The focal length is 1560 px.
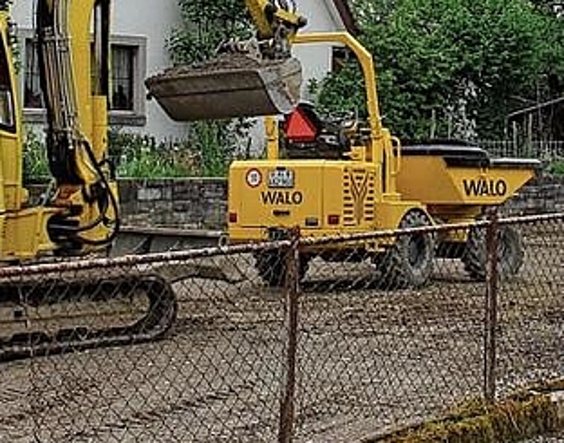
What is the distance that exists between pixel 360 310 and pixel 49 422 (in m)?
5.44

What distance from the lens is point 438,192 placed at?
18.0m

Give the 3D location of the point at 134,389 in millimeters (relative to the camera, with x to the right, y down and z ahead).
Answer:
(-995, 1137, 10613)

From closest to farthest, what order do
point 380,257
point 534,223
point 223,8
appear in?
point 534,223 → point 380,257 → point 223,8

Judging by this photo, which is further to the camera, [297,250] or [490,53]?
[490,53]

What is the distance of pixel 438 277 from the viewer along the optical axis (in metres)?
18.0

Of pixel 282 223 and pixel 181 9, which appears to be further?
pixel 181 9

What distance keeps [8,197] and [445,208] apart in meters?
7.03

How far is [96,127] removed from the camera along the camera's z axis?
13.3 meters

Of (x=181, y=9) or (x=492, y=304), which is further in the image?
(x=181, y=9)

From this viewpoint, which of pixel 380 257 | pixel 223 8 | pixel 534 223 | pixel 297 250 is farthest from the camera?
pixel 223 8

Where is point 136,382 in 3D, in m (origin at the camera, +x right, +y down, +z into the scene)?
(-1.01, 1.12, 10.88)

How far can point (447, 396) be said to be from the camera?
394 inches

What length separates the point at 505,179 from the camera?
18.8 metres

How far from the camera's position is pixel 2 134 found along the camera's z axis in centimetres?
1242

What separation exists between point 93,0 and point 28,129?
25.8 feet

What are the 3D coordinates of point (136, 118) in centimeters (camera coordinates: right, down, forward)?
(-241, -171, 2594)

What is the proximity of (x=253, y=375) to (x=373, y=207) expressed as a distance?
619cm

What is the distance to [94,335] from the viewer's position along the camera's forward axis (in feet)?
41.8

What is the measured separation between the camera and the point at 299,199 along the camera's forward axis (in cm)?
1646

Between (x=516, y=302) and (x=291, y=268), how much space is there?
7078 mm

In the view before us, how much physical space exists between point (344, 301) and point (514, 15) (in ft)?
55.8

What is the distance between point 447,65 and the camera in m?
30.0
